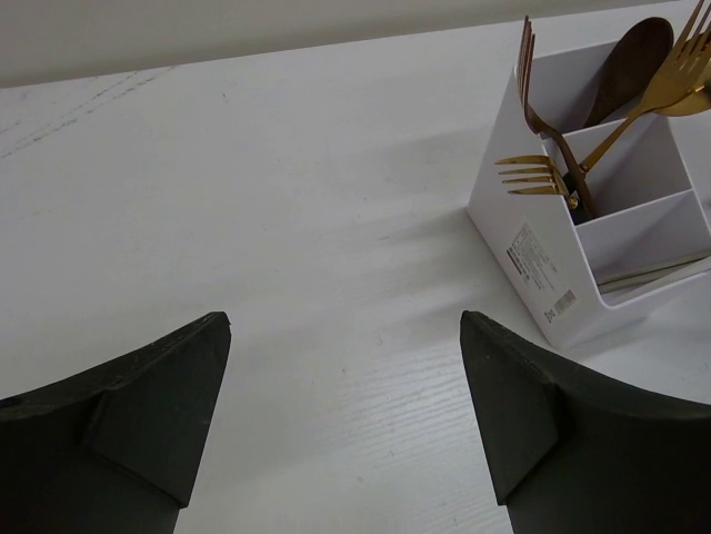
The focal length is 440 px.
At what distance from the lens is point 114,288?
12.72 inches

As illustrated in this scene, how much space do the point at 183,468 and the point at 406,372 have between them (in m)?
0.205

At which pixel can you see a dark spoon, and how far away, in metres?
(628, 61), 0.276 metres

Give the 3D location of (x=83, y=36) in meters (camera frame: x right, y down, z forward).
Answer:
(-0.268, -0.231, 0.420)

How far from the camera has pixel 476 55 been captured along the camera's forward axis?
0.488m

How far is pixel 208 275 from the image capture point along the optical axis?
13.07 inches

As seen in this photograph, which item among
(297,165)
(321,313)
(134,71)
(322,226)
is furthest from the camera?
(134,71)

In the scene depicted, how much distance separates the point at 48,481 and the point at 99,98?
0.467 metres

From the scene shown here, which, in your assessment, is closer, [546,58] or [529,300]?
[546,58]

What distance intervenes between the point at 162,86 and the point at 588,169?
40.3 centimetres

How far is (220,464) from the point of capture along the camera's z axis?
0.870 feet

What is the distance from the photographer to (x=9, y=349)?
11.65 inches

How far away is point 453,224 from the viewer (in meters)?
0.366

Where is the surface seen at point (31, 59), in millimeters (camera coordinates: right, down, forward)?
(-322, -210, 424)

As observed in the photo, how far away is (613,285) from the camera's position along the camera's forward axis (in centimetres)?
28.4

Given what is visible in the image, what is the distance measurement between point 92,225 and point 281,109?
20.2 centimetres

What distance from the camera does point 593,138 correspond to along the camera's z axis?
0.274m

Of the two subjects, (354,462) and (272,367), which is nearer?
(354,462)
